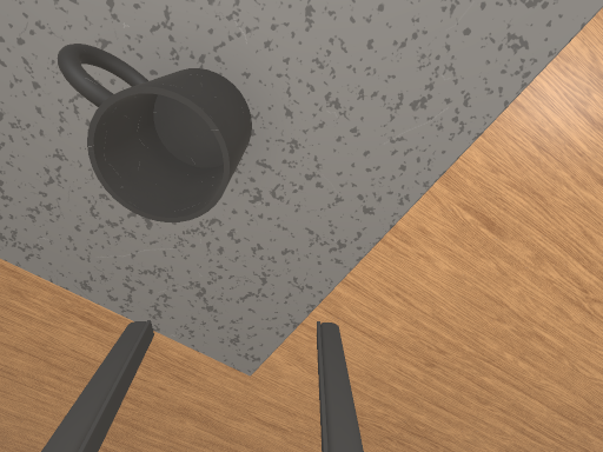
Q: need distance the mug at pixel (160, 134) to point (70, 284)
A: about 0.173 meters
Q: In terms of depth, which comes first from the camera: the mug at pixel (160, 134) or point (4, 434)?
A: the mug at pixel (160, 134)
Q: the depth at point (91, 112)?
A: about 0.252 meters
